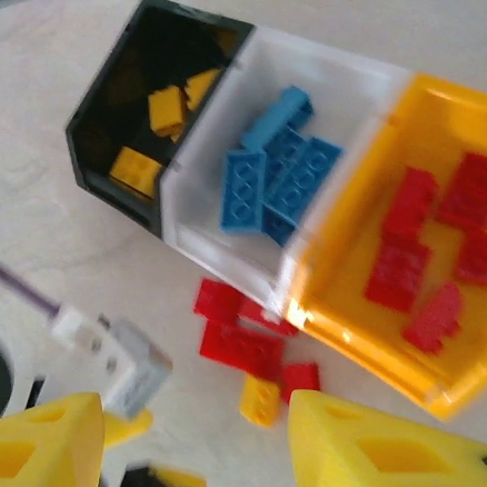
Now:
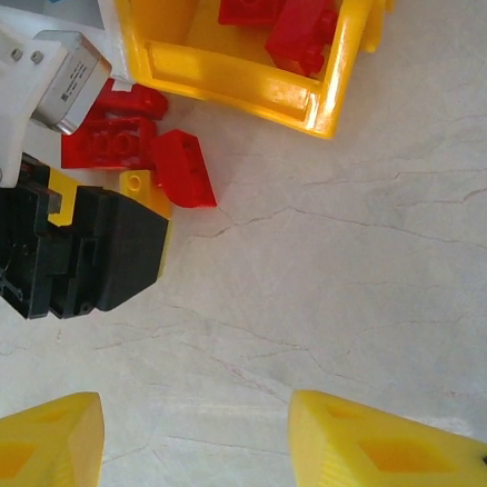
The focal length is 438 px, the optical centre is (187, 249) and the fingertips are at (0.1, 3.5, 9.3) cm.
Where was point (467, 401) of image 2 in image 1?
out of view
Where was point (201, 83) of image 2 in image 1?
[343, 344]
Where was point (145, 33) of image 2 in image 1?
[306, 297]
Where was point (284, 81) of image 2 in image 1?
[414, 370]
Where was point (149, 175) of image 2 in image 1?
[278, 391]
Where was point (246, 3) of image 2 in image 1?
[388, 290]
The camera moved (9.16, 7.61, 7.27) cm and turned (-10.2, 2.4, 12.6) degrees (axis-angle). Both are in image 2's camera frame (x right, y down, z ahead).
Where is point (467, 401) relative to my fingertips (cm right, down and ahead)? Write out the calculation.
Match in image 1: out of view, so can't triangulate
Depth ≈ 23.1 cm
Right of the camera ≈ 15.0 cm
Down from the camera ≈ 8.1 cm
Offset = (right, down, depth) - fingertips = (15.0, 8.1, 23.1) - (0.1, 3.5, 9.3) = (14.9, 4.6, 13.8) cm
Would closing now pinch that exact spot? no
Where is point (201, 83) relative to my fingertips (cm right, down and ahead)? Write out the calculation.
Match in image 1: (343, 344)
Lens distortion: small
Without the rotation = (343, 344) rotated by (10.2, -2.4, -12.6) degrees = (328, 231)
Shift in y = 231 - 83 = 148 px
Pixels from centre = 231 - 249 = -18 px
Depth = (focal length · move down - pixels from centre · move ahead) / shift = (438 · 7.61 - (-18) · 7.27) / 148 = (3333.18 - (-130.86)) / 148 = 3464.04 / 148 = 23.4 cm
Right of the camera = (x - centre x) · depth / focal length = (201 - 187) · 23.4 / 438 = 0.7 cm
Down from the camera = (y - centre y) · depth / focal length = (83 - 249) · 23.4 / 438 = -8.9 cm
Offset = (right, down, depth) - fingertips = (0.7, -8.9, 23.4) - (0.1, 3.5, 9.3) = (0.6, -12.4, 14.1) cm
Would closing now pinch that exact spot? no
